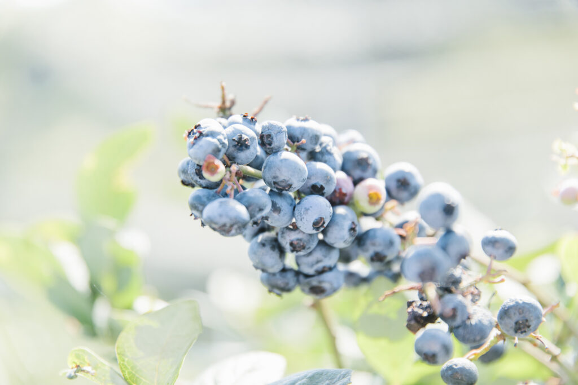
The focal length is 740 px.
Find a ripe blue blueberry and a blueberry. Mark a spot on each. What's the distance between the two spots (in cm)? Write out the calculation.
Ripe blue blueberry: pixel (226, 216), depth ≈ 21.8 cm
Blueberry: pixel (425, 264), depth ≈ 22.9 cm
Difference in the image plane ≈ 6.2 cm
Depth difference = 22.9 - 21.8 = 1.1 cm
Distance = √(difference in the image plane² + depth difference²) = √(6.2² + 1.1²) = 6.3 cm
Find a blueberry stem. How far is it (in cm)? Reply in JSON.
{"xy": [329, 330], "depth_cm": 28.0}
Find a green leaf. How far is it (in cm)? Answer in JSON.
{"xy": [111, 174], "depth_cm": 31.9}
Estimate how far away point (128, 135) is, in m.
0.316
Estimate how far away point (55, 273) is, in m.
0.310
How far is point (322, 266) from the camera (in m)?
0.251
